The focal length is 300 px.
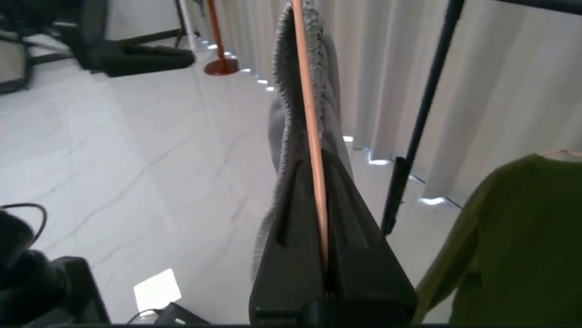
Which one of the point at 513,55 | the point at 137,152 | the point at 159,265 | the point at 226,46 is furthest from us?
the point at 226,46

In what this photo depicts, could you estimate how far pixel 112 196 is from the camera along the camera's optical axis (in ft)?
5.394

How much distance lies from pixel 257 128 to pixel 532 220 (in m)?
1.900

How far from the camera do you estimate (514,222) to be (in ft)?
1.384

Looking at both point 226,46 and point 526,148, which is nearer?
point 526,148

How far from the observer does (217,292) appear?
122.9 cm

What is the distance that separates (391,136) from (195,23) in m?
2.970

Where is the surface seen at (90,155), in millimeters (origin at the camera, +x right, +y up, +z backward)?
(-1307, 49, -1923)

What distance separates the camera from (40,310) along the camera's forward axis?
41.5cm

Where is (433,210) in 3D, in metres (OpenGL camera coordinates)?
(0.764, -0.252, -1.523)

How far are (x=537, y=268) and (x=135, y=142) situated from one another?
85.98 inches

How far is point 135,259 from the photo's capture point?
134.5 cm

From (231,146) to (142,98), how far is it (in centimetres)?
111.5

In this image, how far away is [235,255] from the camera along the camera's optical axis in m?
1.370

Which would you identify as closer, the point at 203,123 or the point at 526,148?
the point at 526,148

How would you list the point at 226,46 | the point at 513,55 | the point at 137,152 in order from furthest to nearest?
1. the point at 226,46
2. the point at 137,152
3. the point at 513,55

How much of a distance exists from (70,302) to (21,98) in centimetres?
300.8

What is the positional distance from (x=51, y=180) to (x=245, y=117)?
4.312 feet

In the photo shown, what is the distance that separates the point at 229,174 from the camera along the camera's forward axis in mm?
1810

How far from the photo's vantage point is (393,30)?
1331 millimetres

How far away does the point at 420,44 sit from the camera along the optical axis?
1.279 meters

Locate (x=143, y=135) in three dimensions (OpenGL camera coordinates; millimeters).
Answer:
(-1047, 199, -2116)
